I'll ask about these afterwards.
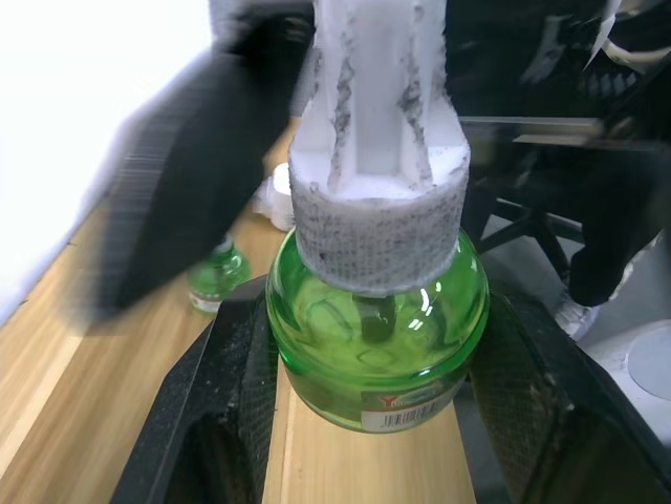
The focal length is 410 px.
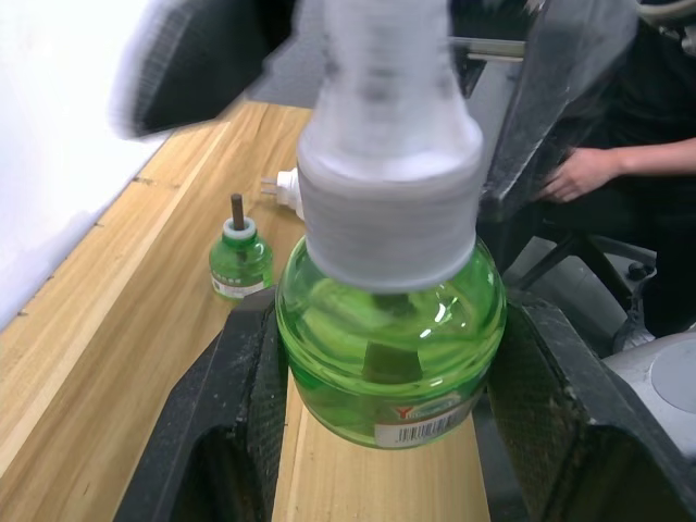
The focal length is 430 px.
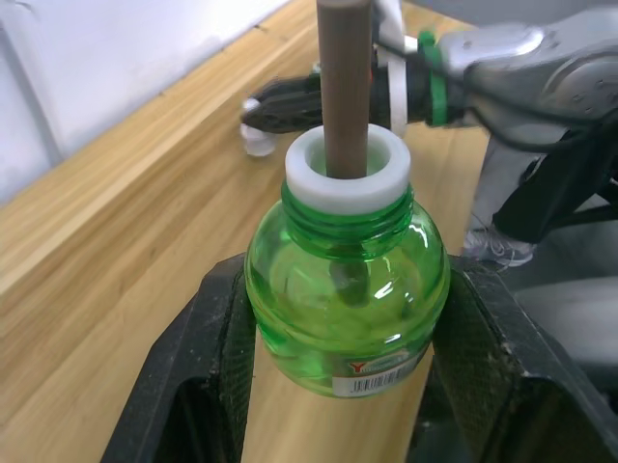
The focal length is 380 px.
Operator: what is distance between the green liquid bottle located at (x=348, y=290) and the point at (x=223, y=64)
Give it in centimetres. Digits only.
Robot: 43.4
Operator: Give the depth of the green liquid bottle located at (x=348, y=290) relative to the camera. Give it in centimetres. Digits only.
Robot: 6.8
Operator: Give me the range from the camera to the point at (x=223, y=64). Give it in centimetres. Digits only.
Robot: 43.7
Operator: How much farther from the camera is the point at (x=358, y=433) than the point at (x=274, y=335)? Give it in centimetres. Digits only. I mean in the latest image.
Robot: 14.0
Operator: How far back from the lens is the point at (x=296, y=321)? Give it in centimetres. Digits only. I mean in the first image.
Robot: 7.0
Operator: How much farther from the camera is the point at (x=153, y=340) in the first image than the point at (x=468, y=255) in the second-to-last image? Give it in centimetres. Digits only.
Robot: 23.5
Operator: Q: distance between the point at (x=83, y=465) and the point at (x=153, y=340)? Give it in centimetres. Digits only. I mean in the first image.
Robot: 8.9
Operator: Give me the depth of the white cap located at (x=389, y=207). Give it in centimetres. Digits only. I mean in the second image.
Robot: 5.4
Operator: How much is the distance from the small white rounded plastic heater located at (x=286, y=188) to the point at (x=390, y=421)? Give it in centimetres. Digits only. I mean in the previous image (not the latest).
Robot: 34.4
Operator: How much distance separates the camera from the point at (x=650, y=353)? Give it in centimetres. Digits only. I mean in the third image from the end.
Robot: 33.0
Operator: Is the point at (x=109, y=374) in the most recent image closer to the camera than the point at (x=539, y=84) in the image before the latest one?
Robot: no
